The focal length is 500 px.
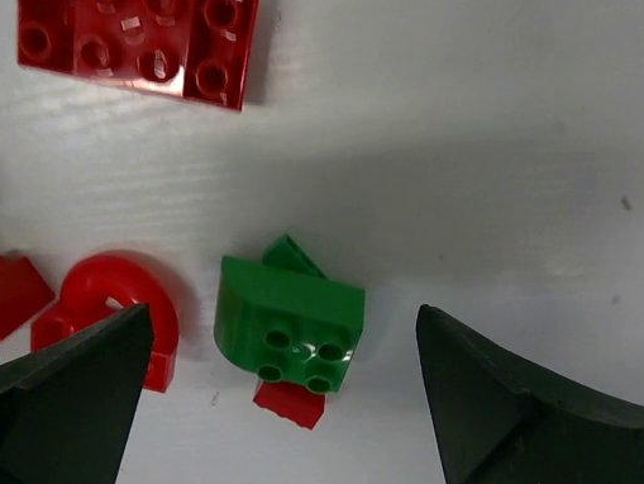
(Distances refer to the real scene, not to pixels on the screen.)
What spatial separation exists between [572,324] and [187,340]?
13.5 centimetres

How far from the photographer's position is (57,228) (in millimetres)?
167

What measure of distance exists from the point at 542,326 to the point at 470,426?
0.083m

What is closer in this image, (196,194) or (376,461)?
(196,194)

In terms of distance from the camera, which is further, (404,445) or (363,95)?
(404,445)

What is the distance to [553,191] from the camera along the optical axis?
0.156m

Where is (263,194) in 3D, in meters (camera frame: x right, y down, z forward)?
(-0.019, -0.015, 0.161)

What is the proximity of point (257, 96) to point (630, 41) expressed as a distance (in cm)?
10.6

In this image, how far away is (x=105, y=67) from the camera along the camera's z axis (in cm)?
12.9

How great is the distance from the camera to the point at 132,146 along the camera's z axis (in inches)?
6.18

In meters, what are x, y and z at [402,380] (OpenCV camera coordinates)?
(0.029, 0.051, 0.181)

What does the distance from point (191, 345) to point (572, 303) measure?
0.134 metres

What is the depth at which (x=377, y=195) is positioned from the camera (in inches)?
6.26

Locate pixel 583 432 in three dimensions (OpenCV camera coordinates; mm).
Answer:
(33, 24, 62)

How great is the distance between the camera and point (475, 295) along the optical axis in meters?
0.169

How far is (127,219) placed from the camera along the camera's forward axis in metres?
0.165

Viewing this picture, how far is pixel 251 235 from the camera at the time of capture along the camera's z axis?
0.542 feet

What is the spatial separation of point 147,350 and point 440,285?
0.096 meters

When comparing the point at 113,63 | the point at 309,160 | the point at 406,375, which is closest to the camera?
the point at 113,63

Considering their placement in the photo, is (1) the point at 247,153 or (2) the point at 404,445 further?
(2) the point at 404,445

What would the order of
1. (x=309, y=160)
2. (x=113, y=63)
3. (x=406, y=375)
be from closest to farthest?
1. (x=113, y=63)
2. (x=309, y=160)
3. (x=406, y=375)

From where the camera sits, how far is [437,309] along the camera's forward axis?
0.141 m
